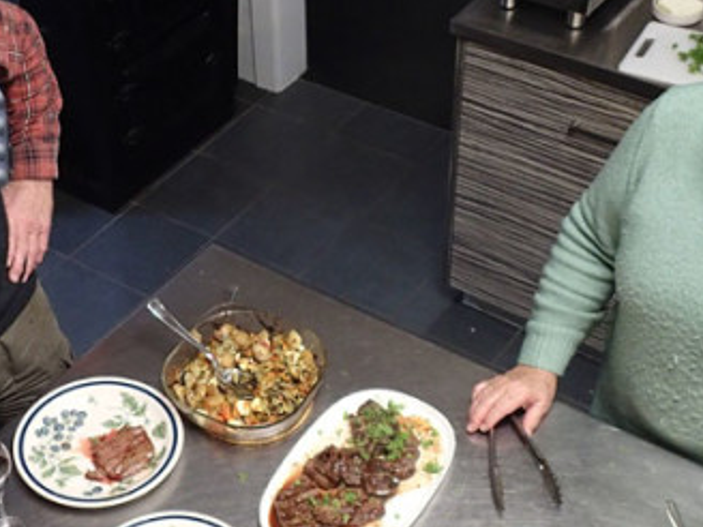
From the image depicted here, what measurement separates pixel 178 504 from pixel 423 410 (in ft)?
1.33

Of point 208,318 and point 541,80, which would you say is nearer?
point 208,318

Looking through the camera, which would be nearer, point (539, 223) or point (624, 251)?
point (624, 251)

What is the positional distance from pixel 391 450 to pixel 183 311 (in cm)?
47

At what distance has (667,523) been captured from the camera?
73.0 inches

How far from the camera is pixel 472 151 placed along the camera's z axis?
3321 millimetres

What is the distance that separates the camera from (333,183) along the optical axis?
13.4ft

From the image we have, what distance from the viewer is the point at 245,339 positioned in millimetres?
2070

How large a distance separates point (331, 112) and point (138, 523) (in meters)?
2.71

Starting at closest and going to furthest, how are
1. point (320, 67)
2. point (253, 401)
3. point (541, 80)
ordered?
point (253, 401) < point (541, 80) < point (320, 67)

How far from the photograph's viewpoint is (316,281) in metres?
3.70

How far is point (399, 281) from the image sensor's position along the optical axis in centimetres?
372

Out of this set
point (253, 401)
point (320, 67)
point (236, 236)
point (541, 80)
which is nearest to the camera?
point (253, 401)

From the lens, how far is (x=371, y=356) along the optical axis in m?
2.10

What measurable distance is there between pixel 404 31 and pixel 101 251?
5.06ft

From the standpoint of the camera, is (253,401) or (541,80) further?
(541,80)

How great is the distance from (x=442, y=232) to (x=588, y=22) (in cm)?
97

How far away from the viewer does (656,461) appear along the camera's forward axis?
193 centimetres

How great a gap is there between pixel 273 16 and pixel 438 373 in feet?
7.99

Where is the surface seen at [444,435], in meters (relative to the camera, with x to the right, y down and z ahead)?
(0.14, 0.26, 1.96)

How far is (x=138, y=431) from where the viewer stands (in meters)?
2.00

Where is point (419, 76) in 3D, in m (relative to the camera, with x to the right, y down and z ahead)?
(0.23, -0.65, 4.55)

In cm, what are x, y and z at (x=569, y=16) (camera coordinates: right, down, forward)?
(50, -58, 308)
